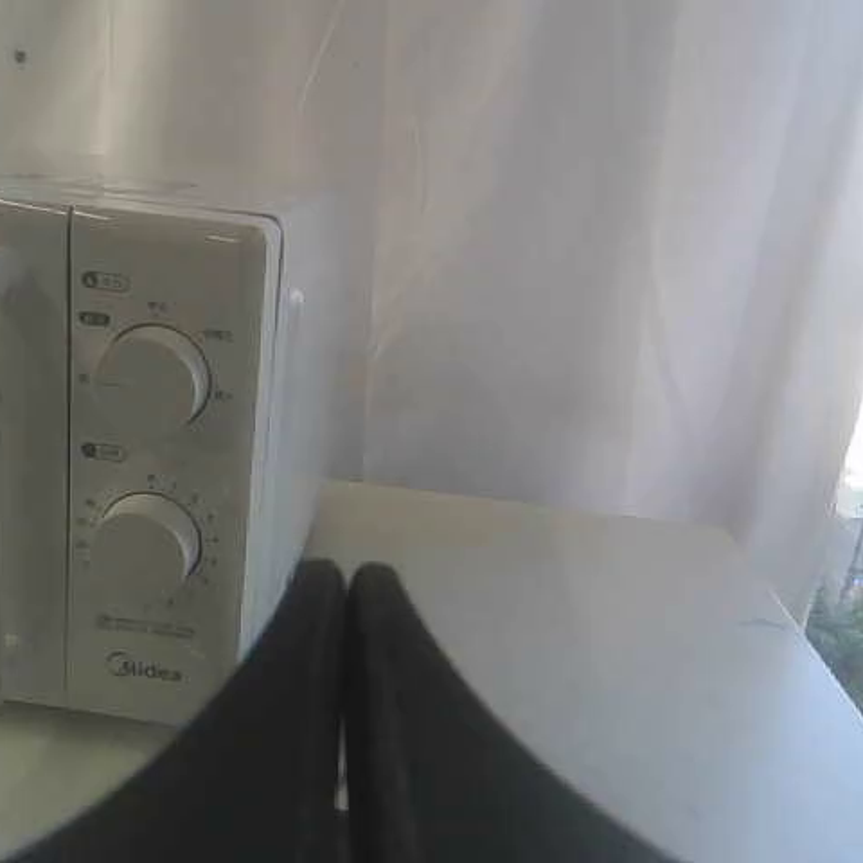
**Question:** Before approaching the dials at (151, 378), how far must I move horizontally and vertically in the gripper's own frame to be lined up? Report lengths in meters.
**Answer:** 0.074m left and 0.045m down

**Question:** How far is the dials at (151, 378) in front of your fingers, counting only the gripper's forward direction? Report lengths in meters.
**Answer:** 0.230m

